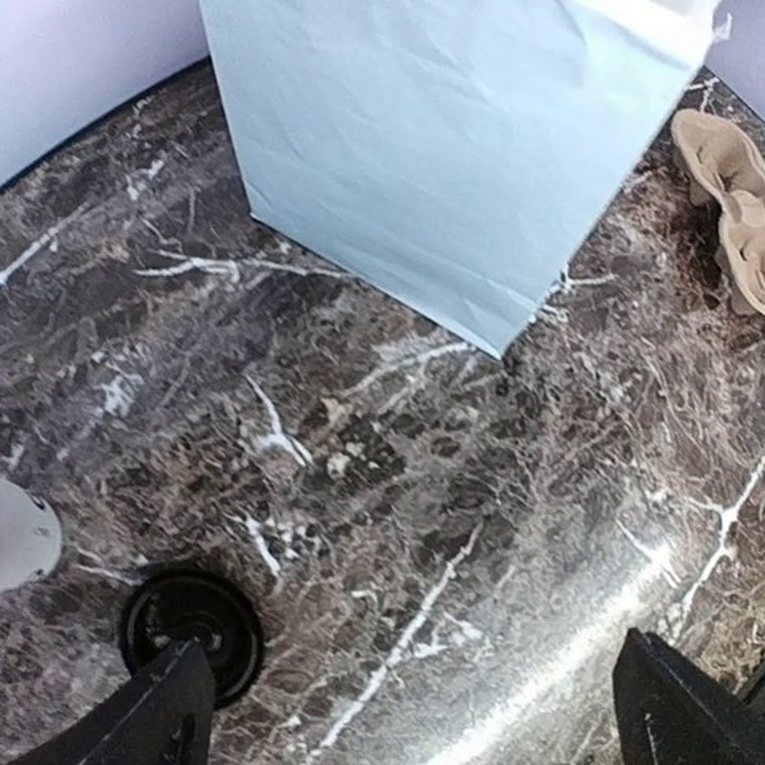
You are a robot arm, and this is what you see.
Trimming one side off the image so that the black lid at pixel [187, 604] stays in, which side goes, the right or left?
right

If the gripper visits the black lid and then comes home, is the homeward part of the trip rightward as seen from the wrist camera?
yes

